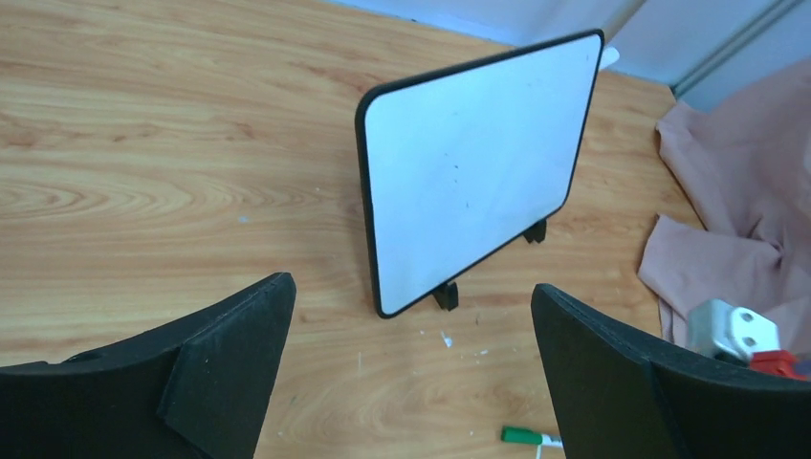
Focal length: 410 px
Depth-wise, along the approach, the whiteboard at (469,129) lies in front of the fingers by 19.7 centimetres.
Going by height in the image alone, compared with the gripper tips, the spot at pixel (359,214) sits higher.
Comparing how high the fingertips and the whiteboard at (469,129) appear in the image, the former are lower.
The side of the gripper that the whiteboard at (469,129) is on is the right.
